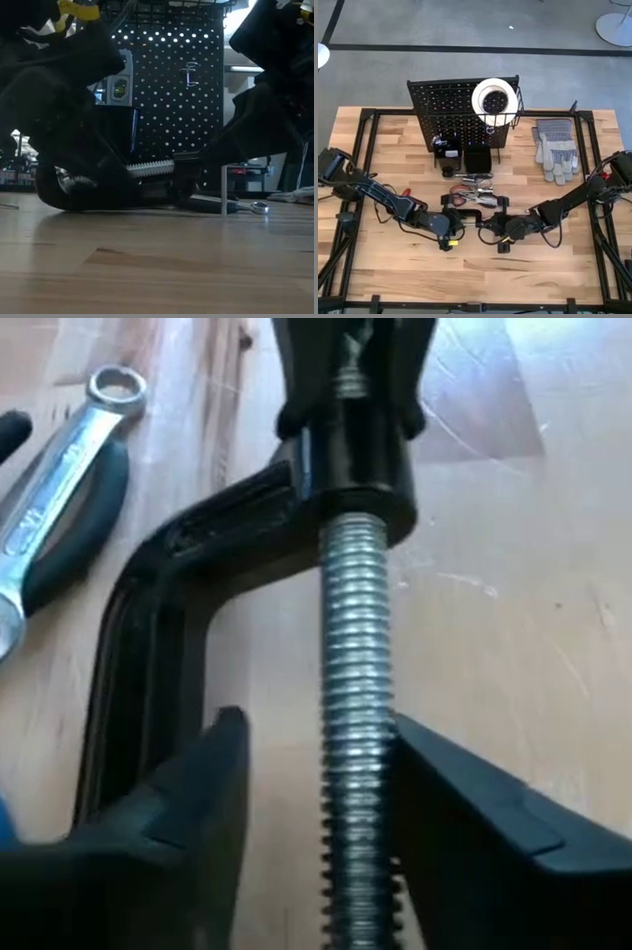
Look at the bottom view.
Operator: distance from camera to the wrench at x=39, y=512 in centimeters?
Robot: Around 15.6 centimetres
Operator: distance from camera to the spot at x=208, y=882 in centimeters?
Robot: Around 6.6 centimetres
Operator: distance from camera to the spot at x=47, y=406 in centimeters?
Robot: Around 20.2 centimetres
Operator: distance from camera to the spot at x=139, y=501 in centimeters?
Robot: Around 17.5 centimetres
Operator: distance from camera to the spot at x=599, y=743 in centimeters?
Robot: Around 13.2 centimetres
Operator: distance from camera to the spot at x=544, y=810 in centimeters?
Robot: Around 7.1 centimetres
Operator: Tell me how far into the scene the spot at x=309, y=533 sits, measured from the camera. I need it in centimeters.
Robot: Around 10.4 centimetres
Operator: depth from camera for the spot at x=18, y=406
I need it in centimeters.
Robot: Around 20.3 centimetres
